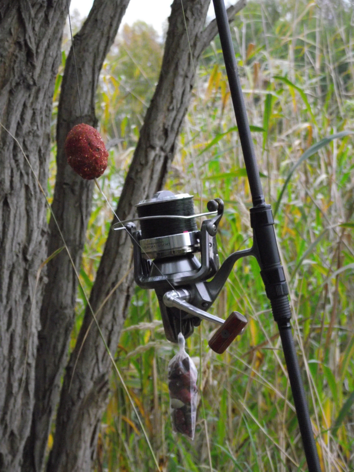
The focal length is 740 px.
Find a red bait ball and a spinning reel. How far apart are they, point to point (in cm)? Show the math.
Red bait ball: at (86, 151), depth ≈ 65.0 cm
Spinning reel: at (182, 265), depth ≈ 68.6 cm
Offset in the image plane ≈ 13.2 cm
Depth offset = 68.6 - 65.0 = 3.6 cm
Straight-line distance = √(offset in the image plane² + depth offset²) = √(13.2² + 3.6²) = 13.7 cm
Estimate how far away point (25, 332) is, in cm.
90.4
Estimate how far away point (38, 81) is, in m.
0.843
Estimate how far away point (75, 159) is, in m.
0.653
